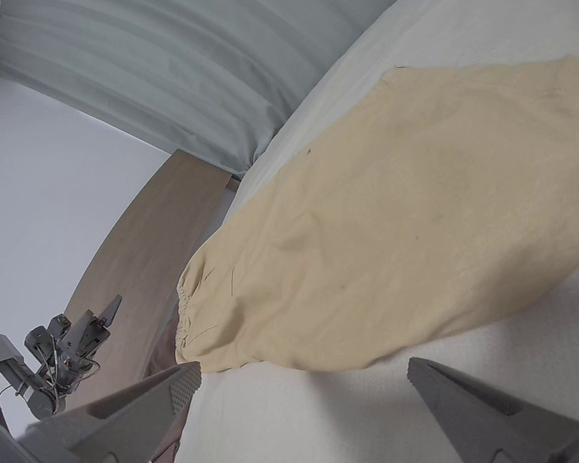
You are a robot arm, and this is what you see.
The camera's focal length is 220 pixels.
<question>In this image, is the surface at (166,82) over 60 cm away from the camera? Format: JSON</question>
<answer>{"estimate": true}</answer>
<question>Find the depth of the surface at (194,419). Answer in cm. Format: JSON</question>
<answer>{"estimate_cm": 24.8}</answer>
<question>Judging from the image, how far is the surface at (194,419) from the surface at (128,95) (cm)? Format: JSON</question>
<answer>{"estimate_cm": 155.7}</answer>
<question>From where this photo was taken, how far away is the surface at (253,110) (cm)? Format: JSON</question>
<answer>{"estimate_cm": 108.6}</answer>
